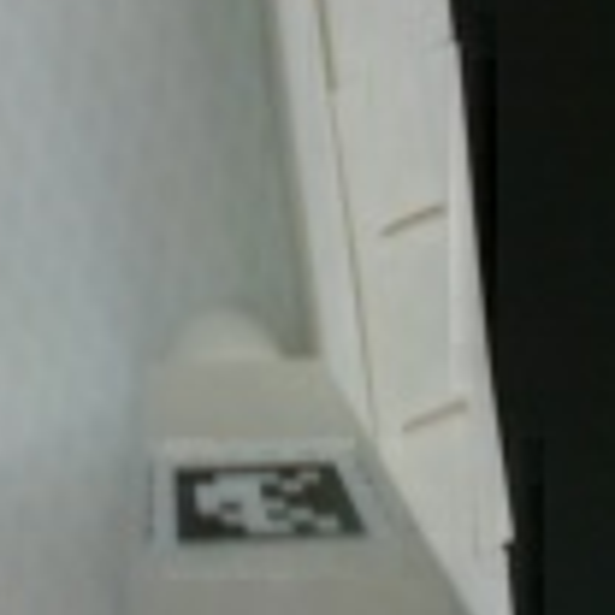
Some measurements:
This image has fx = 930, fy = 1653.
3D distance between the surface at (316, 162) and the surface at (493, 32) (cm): 5
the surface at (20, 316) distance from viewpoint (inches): 7
